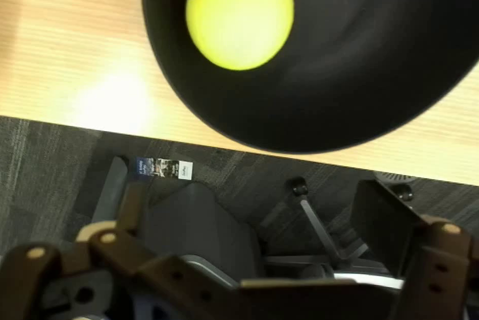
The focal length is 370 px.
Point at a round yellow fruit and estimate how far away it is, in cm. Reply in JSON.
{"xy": [238, 28], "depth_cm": 19.5}
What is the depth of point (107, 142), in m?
1.41
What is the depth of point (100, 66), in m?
0.27
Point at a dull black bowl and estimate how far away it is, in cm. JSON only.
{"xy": [374, 56], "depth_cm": 23.9}
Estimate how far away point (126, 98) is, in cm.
28.8
